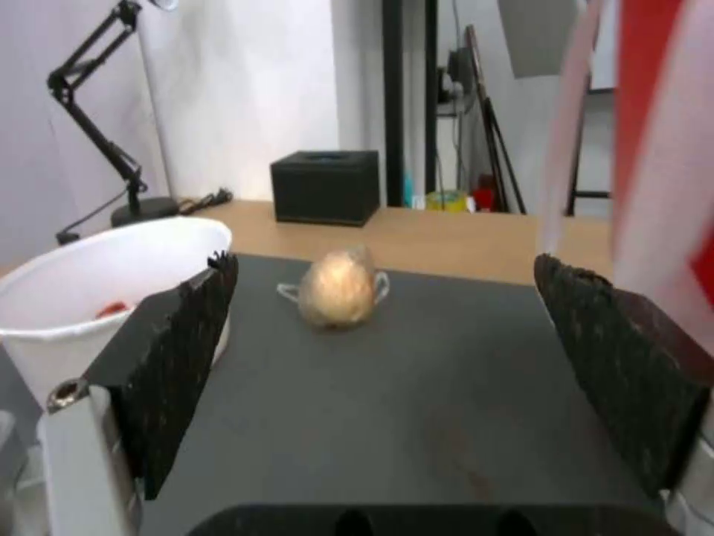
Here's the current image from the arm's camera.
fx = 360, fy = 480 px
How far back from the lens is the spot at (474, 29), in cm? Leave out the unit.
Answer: 258.2
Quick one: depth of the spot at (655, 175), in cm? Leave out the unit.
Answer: 12.7
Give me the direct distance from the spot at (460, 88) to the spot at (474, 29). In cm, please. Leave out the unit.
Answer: 73.0
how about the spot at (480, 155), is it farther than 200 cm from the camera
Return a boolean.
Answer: True
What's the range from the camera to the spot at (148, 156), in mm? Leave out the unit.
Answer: 975
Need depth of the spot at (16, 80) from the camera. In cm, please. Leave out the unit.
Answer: 96.8
